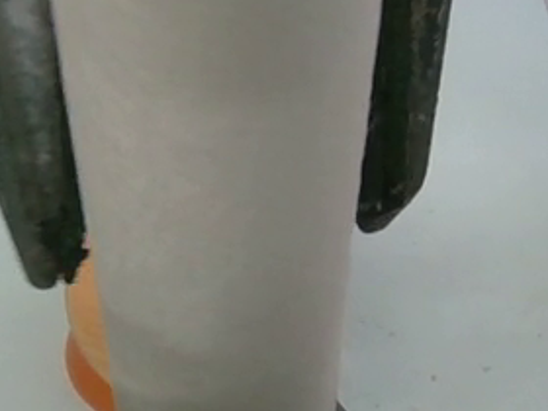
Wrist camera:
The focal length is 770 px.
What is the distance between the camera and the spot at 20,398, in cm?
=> 47.5 cm from the camera.
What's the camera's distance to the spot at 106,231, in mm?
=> It's roughly 67 mm from the lens.
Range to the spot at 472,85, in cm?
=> It's roughly 73.4 cm from the lens.
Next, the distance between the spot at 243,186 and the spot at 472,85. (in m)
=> It comes to 0.706 m.
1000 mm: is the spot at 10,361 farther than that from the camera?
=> No.
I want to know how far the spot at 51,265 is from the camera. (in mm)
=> It's roughly 80 mm from the lens.
